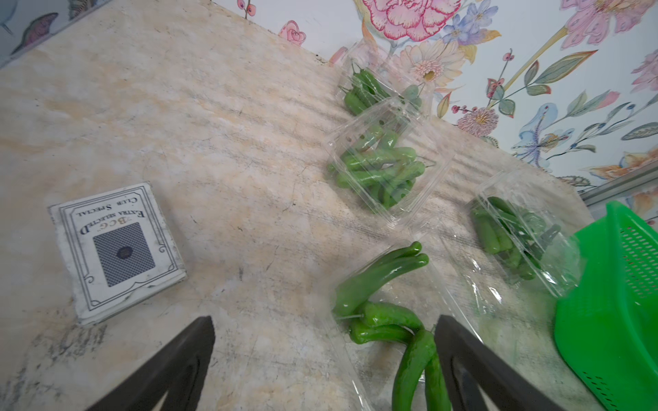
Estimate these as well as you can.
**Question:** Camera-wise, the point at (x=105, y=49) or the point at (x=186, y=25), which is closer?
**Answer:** the point at (x=105, y=49)

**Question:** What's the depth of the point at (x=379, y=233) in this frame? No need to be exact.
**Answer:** 31 cm

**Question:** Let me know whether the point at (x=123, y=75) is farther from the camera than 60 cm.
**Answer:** no

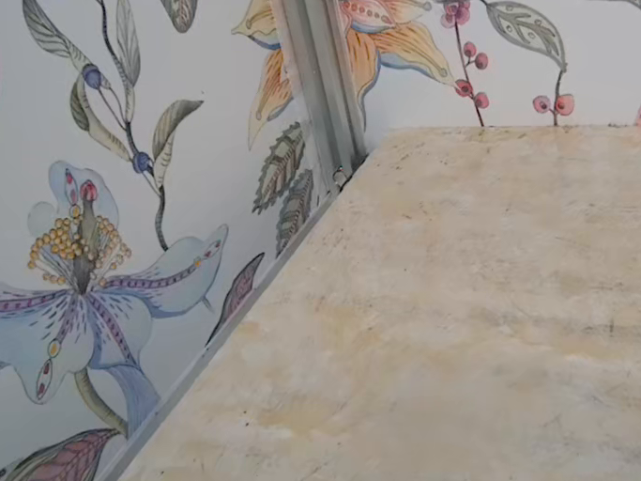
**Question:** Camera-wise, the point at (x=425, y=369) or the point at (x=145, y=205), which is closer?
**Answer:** the point at (x=425, y=369)

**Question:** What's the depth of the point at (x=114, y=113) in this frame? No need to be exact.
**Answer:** 38 cm

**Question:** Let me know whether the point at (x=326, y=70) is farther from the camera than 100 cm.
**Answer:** no

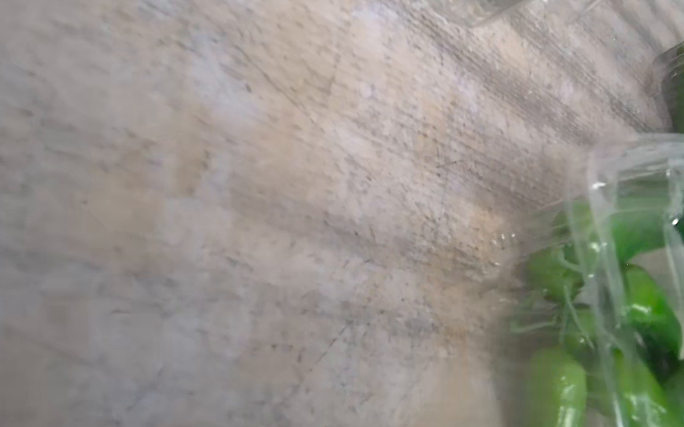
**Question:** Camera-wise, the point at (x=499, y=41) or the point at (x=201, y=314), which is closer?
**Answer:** the point at (x=201, y=314)

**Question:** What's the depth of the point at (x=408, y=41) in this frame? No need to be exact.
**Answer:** 16 cm

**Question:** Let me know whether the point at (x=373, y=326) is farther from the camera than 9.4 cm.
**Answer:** yes

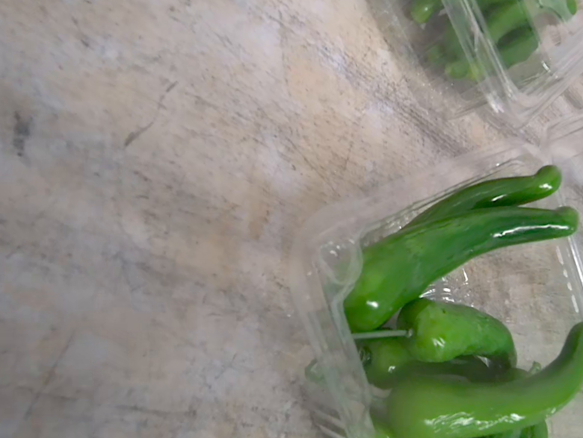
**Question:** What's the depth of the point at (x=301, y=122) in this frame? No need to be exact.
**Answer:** 17 cm

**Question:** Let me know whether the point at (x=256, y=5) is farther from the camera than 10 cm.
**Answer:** yes

